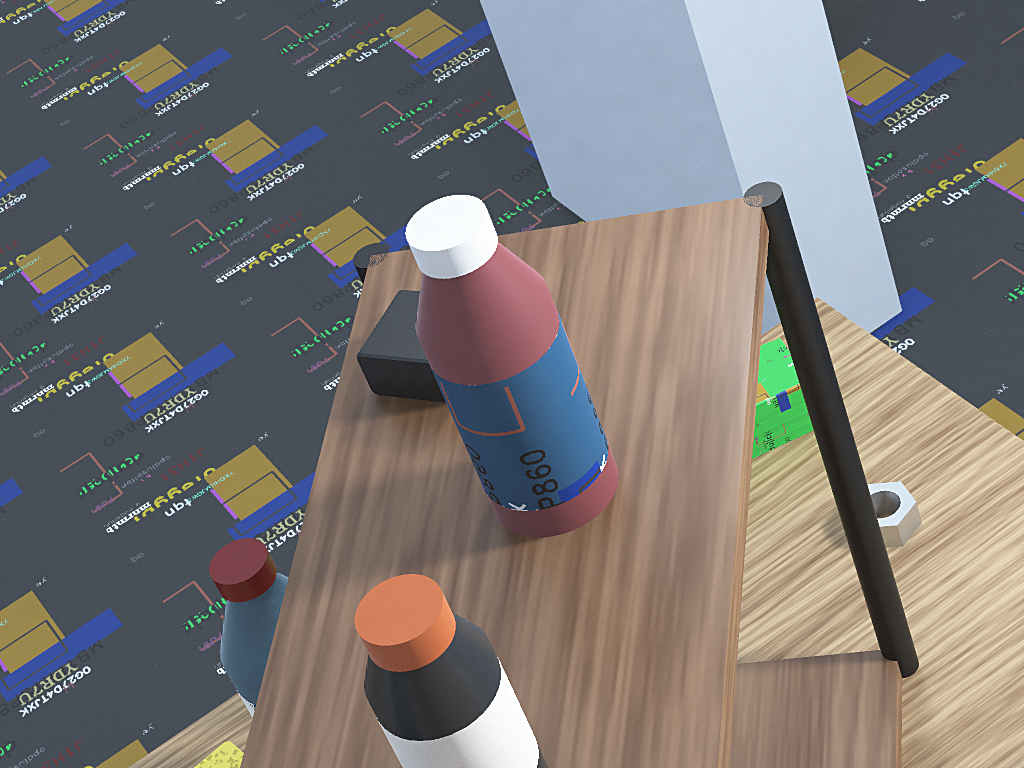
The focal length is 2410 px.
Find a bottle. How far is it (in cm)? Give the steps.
Location: (508, 373)
Endpoints: (442, 391), (567, 338)
Span in the image = sqrt((567 - 442)^2 + (391 - 338)^2) = 136 px
Actual span ≈ 4.9 cm
Depth = focal length * actual span / span in the image = 2410 * 4.9 / 136 = 86.8 cm
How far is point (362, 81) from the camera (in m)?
3.344
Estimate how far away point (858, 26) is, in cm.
308.7
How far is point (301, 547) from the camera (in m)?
0.951
